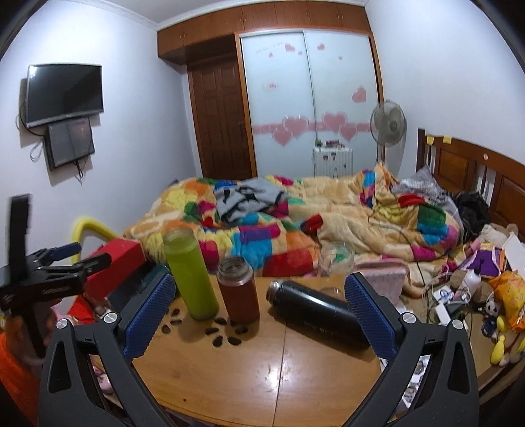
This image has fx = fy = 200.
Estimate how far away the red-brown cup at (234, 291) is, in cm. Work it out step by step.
Real span ≈ 5.6 cm
Edge pixels: (221, 295), (255, 285)
Span in the image = √((255 − 221)² + (295 − 285)²) = 35 px
Distance from the camera = focal length × real span ÷ span in the image = 200 × 5.6 ÷ 35 = 32.0 cm
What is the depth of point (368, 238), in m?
0.62
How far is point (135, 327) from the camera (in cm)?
6.5
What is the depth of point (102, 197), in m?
1.22
